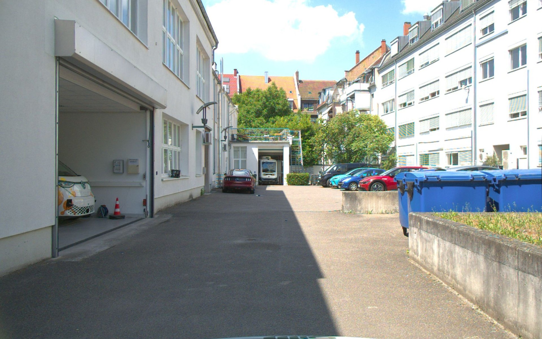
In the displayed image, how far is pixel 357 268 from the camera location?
6621 millimetres

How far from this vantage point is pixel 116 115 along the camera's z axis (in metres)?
13.8

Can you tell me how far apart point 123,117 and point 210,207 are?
443 centimetres

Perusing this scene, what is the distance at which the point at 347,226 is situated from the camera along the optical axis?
11.2m

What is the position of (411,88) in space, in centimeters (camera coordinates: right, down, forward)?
(1368, -747, 4573)

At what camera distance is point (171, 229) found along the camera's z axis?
36.3ft

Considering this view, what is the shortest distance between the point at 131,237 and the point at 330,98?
204 ft

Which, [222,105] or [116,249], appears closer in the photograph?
[116,249]

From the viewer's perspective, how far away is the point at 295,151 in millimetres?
54578

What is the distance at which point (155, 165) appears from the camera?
14.2 metres

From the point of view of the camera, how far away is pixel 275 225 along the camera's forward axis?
11.6 metres

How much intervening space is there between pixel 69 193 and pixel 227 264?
6.26 metres

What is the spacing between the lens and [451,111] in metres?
37.7

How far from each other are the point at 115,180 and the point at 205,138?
9810 millimetres

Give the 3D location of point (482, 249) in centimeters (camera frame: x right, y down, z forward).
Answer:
(217, 83, 480)

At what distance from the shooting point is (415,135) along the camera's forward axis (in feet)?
147

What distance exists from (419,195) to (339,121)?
140ft

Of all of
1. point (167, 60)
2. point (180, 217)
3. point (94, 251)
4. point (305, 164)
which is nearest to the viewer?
point (94, 251)

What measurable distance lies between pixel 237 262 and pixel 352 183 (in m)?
24.8

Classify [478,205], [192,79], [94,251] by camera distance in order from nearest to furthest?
[478,205] < [94,251] < [192,79]

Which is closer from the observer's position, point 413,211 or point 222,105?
point 413,211

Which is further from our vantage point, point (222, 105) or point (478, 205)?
point (222, 105)

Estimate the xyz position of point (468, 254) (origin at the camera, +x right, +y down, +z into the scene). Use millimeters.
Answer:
(2181, 949, 5145)
